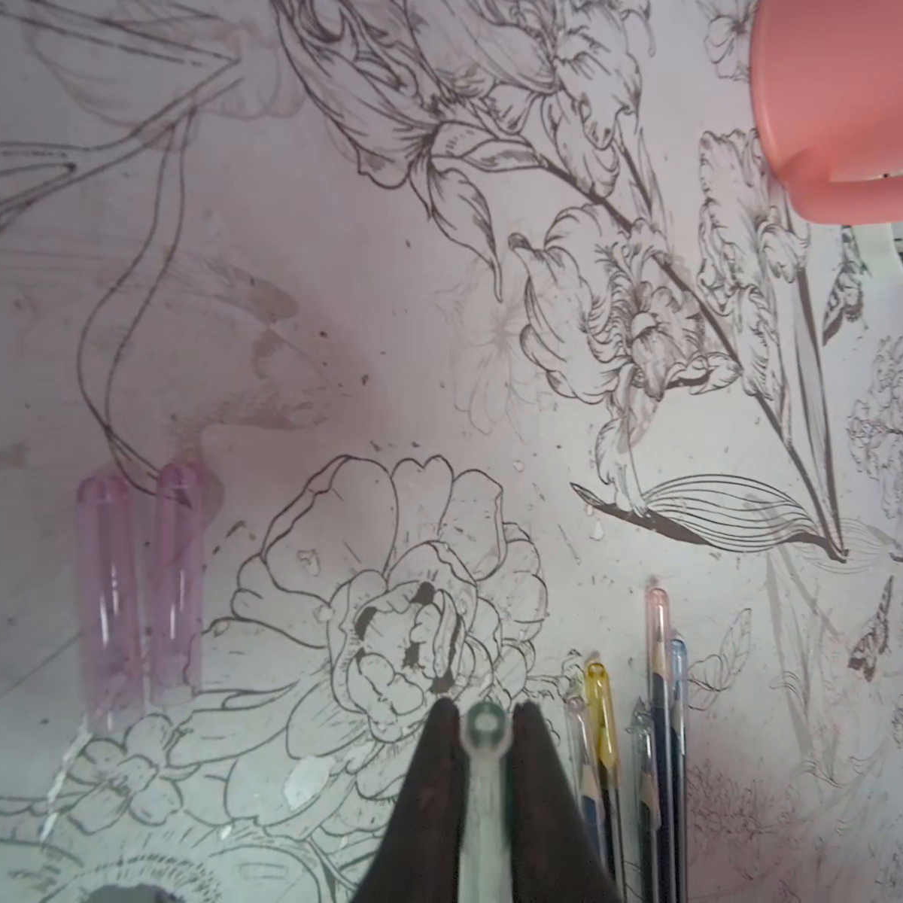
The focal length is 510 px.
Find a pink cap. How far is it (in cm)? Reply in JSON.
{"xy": [103, 497], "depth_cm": 10.2}
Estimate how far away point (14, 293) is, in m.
0.09
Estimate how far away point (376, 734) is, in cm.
14.6
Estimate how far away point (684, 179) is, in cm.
20.9
